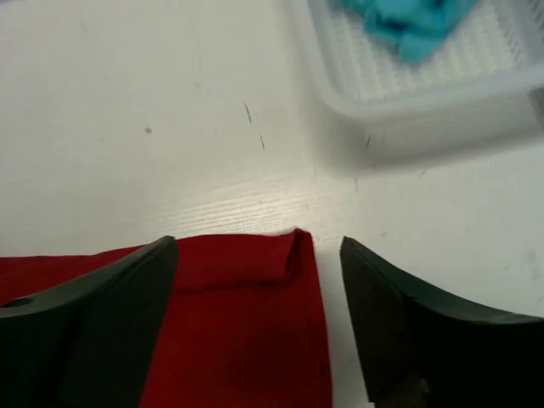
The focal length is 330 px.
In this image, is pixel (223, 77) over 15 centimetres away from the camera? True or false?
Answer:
true
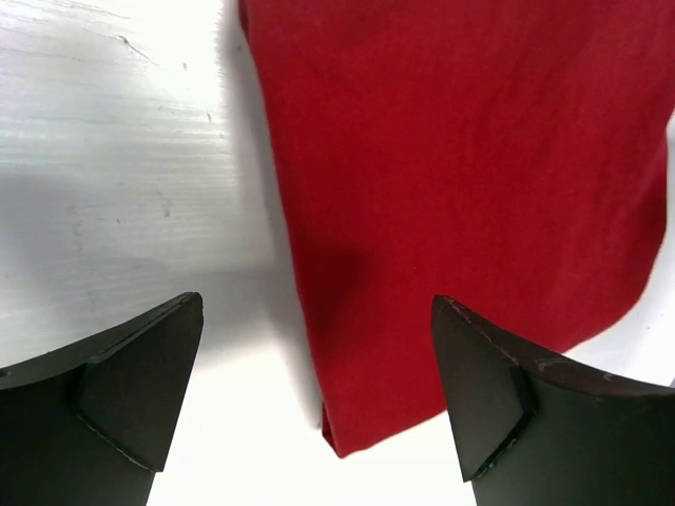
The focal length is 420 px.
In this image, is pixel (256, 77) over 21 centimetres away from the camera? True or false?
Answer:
false
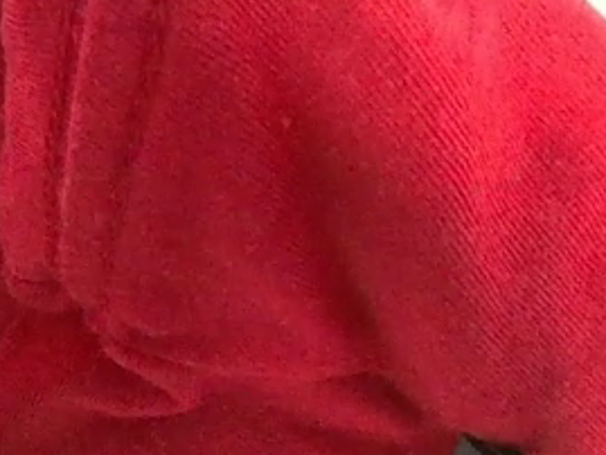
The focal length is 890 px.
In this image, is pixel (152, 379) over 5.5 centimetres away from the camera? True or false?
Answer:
true
